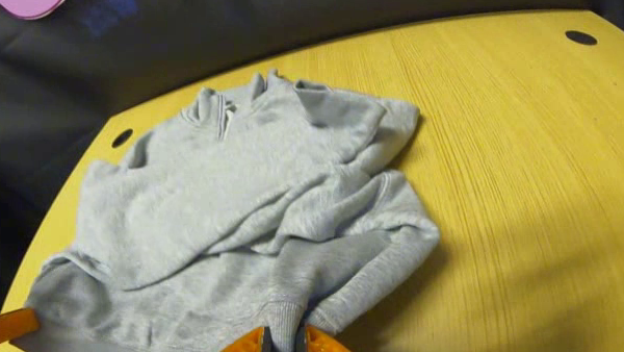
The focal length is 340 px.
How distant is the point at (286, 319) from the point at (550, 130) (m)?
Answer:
about 0.330 meters
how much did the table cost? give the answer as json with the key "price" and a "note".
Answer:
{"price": null, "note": "can't tell the price from a photo"}
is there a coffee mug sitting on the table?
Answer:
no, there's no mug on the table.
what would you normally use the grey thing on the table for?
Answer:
it's a piece of clothing, so you'd wear it on your upper body.
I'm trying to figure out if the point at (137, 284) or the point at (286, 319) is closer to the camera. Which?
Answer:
the point at (286, 319)
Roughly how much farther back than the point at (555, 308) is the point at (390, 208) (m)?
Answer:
about 0.090 meters
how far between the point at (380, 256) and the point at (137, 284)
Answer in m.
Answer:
about 0.232 meters
